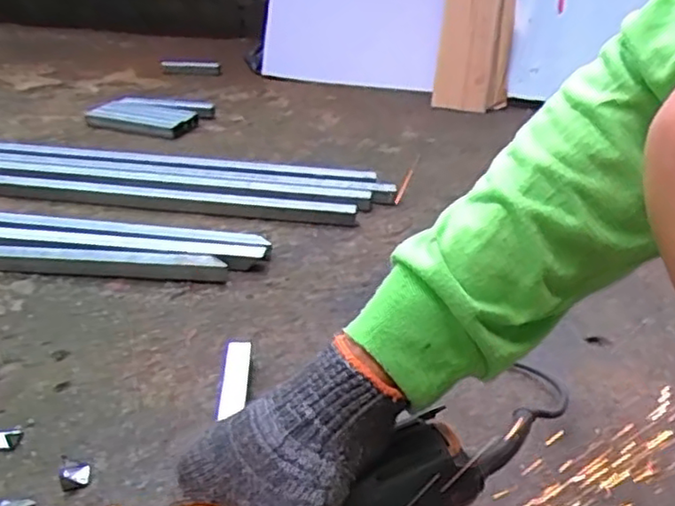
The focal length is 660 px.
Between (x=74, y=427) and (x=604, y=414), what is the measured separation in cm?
42.4

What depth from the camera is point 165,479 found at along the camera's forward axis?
464mm

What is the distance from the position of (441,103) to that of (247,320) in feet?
2.395

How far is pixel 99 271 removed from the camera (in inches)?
26.72

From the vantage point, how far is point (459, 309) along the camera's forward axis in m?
0.310

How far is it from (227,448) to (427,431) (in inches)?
4.42

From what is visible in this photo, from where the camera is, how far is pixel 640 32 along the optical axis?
0.308 m

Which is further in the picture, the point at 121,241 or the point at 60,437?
the point at 121,241

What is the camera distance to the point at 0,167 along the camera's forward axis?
855 mm

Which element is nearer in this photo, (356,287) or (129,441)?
(129,441)

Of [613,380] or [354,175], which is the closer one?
[613,380]

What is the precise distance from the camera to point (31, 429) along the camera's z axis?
498 mm

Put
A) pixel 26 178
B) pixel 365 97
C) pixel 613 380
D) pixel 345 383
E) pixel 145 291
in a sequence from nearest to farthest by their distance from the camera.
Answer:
pixel 345 383, pixel 613 380, pixel 145 291, pixel 26 178, pixel 365 97

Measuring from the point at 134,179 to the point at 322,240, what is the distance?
267 millimetres

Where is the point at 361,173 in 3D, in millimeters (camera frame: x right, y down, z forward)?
(33, -108, 900)

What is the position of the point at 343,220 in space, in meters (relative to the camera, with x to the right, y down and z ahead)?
(0.008, -0.040, 0.807)

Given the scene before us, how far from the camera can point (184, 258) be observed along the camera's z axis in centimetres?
68.7

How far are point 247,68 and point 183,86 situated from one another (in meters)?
0.150

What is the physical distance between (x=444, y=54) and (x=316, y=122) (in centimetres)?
27.0

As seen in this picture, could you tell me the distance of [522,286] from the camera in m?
0.323

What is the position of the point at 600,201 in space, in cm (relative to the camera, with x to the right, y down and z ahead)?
(12.7, -2.5, 31.7)

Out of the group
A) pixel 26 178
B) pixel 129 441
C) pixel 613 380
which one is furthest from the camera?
pixel 26 178

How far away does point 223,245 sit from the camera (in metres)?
0.708
